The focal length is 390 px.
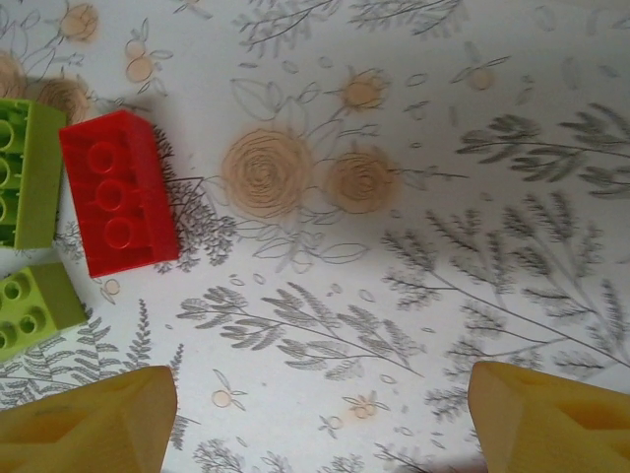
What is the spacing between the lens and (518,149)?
156mm

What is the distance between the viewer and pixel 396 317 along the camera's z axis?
16.4 centimetres

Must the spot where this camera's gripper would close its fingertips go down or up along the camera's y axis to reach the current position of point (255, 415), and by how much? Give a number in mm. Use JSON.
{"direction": "down", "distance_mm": 45}

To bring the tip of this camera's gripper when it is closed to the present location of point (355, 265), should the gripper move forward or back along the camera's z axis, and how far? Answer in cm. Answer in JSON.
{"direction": "forward", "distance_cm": 7.2}

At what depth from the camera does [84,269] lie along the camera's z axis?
18.3cm

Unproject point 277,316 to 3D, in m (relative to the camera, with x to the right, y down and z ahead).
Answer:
(-0.018, 0.036, 0.171)

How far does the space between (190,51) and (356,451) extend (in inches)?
7.61

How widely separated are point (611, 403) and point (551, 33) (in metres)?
0.146

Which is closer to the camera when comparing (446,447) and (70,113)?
(446,447)

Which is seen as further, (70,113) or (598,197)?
(70,113)

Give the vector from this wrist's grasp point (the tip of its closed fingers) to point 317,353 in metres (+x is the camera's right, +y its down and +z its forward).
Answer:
(-0.001, 0.016, 0.075)

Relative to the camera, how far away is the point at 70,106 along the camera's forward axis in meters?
0.182

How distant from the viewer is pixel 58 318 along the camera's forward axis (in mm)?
167

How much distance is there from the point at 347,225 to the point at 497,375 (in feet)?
0.312

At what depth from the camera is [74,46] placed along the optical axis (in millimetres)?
181

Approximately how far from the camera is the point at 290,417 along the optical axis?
17.0 cm

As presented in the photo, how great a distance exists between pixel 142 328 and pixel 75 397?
0.369 ft

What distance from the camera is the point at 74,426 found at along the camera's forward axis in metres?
0.070

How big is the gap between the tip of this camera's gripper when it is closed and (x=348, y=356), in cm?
7.6

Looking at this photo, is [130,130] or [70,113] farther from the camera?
[70,113]

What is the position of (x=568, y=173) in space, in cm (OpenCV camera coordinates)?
(10.1, -2.5, 15.4)

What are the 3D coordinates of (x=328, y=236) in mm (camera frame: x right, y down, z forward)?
(5, 0, 167)

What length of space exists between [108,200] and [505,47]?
0.176 meters

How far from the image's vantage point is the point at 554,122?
6.06 inches

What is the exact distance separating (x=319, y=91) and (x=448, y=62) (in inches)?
2.17
